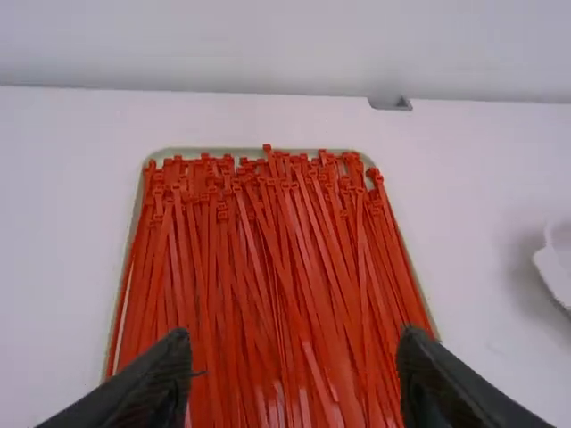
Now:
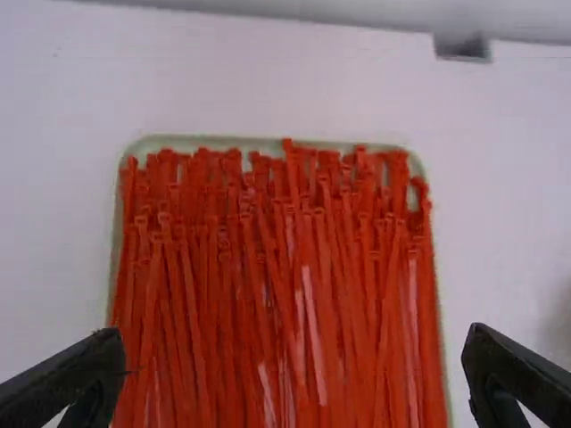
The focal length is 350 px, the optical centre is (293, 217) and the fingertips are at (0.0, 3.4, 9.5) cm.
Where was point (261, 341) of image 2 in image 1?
[254, 273]
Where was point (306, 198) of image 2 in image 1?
[284, 181]
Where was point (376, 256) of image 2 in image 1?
[345, 213]
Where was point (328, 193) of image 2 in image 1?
[301, 175]
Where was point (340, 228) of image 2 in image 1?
[312, 194]
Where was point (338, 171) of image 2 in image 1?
[307, 165]
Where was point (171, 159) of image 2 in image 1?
[181, 162]
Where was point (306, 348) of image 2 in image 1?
[294, 275]
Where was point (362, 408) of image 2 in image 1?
[351, 325]
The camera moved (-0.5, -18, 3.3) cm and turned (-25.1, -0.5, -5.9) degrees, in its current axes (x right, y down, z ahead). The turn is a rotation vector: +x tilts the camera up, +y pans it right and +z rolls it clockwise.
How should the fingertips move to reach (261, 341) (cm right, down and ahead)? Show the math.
Match in image 1: (254, 273)
Lens distortion: small
With the camera's turn undone = (254, 273) rotated by (25.1, 0.5, 5.9) degrees = (258, 112)
Disparity in y = 112 - 341 = -229 px
Pixels from centre = 112 - 217 = -105 px
Depth = (focal length * move down - pixels from centre * move ahead) / disparity = (350 * (-18) - (-105) * 3.3) / (-229) = (-6300 - (-346.5)) / (-229) = -5953.5 / (-229) = 26.0 cm
Right of the camera = (x - centre x) * depth / focal length = (261 - 293) * 26.0 / 350 = -2.4 cm
Down from the camera = (y - centre y) * depth / focal length = (341 - 217) * 26.0 / 350 = 9.2 cm
Offset = (right, down, depth) - fingertips = (-2.4, 9.2, 26.0) - (0.0, 3.4, 9.5) = (-2.4, 5.8, 16.5) cm
Is that point where the fingertips would close? no
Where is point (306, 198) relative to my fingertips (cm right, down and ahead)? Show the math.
Match in image 1: (284, 181)
Lens distortion: small
With the camera's turn undone = (284, 181) rotated by (25.1, 0.5, 5.9) degrees = (299, 7)
Disparity in y = 7 - 198 = -191 px
Pixels from centre = 7 - 217 = -210 px
Depth = (focal length * move down - pixels from centre * move ahead) / disparity = (350 * (-18) - (-210) * 3.3) / (-191) = (-6300 - (-693)) / (-191) = -5607 / (-191) = 29.4 cm
Right of the camera = (x - centre x) * depth / focal length = (306 - 293) * 29.4 / 350 = 1.1 cm
Down from the camera = (y - centre y) * depth / focal length = (198 - 217) * 29.4 / 350 = -1.6 cm
Offset = (right, down, depth) - fingertips = (1.1, -1.6, 29.4) - (0.0, 3.4, 9.5) = (1.1, -5.0, 19.9) cm
Is that point where the fingertips would close? no
